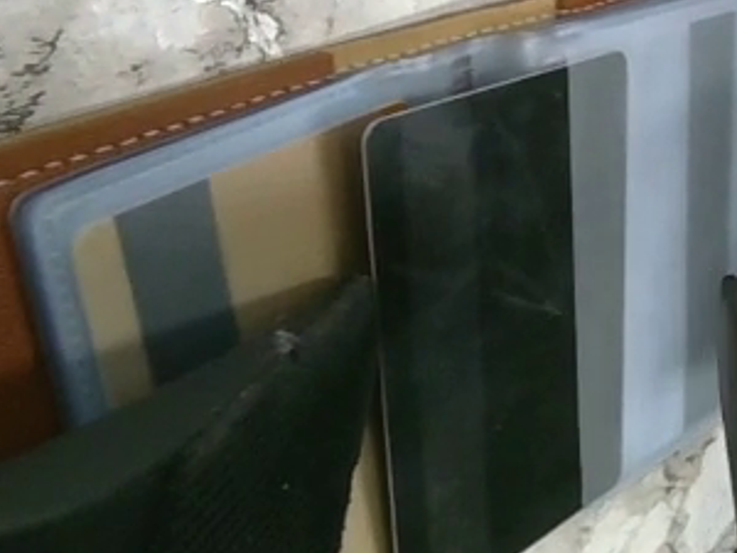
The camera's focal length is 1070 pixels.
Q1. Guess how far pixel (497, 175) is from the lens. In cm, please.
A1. 16.0cm.

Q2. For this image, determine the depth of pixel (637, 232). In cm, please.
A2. 18.7cm.

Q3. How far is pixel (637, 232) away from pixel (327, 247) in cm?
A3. 6.6cm.

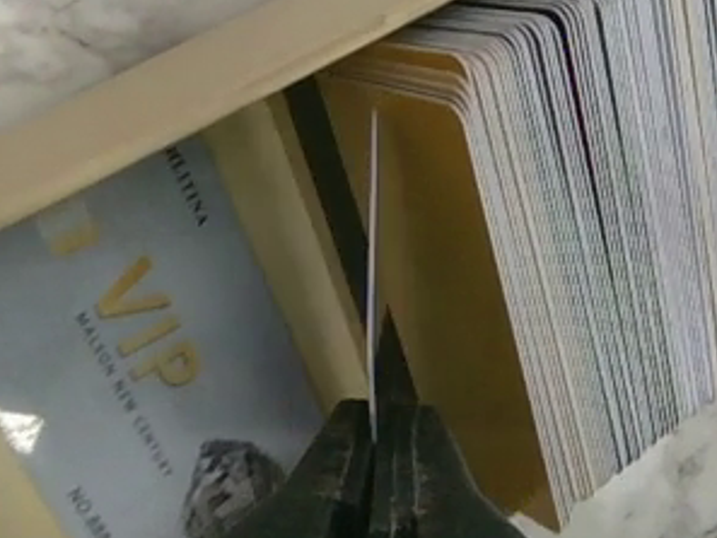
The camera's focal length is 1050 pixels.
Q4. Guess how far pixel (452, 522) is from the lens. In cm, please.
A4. 9.6cm.

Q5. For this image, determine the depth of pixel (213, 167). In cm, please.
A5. 18.9cm.

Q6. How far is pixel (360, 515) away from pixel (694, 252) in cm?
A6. 9.8cm.

